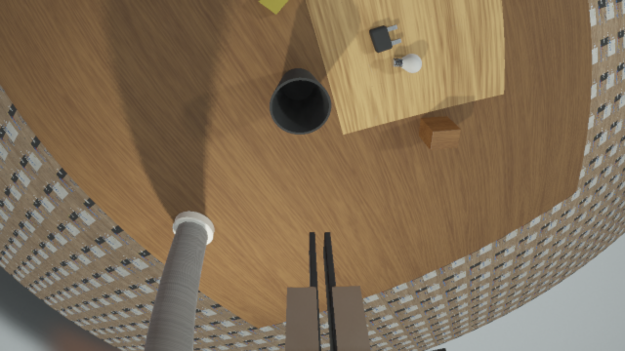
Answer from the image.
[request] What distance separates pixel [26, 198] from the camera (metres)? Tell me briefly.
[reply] The depth is 1.379 m.
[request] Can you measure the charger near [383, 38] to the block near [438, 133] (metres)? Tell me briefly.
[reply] ~0.173 m
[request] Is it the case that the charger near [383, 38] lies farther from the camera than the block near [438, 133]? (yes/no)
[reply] no
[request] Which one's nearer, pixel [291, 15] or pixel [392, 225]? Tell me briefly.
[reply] Pixel [291, 15] is closest.
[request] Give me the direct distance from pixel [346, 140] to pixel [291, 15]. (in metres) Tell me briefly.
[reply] ~0.225 m
